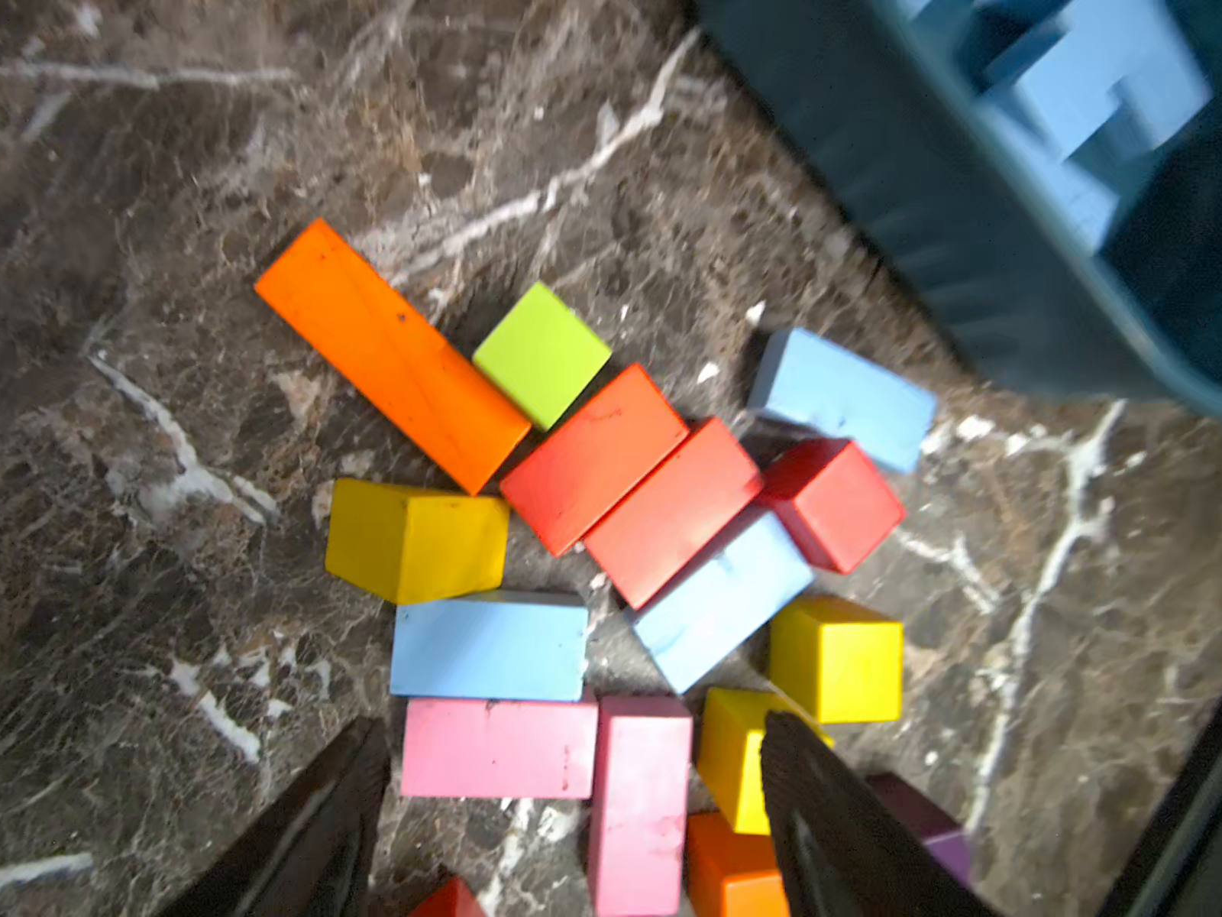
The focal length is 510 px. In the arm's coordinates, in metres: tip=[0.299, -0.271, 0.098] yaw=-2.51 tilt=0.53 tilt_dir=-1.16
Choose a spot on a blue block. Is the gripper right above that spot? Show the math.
Blue block: pixel (488, 646)
Where the gripper would land: (538, 626)
Error right in the picture ≈ -0.016 m
Error up in the picture ≈ -0.005 m
Picture right, in the arm's axes = (cos(yaw), sin(yaw)) = (cos(-2.51), sin(-2.51)) = (-0.807, -0.590)
Picture up, in the arm's axes = (-sin(yaw), cos(yaw)) = (0.590, -0.807)
Move = error right × picture right + error up × picture up = -0.016 × (-0.807, -0.590) + (-0.005) × (0.590, -0.807) = (0.010, 0.013) m
New position = tip + move = (0.299, -0.271) + (0.010, 0.013) = (0.309, -0.258) m
Distance to move = √(0.010² + 0.013²) = 0.016 m
Lined up (within 0.02 m)? 0.016 < 0.02, so yes
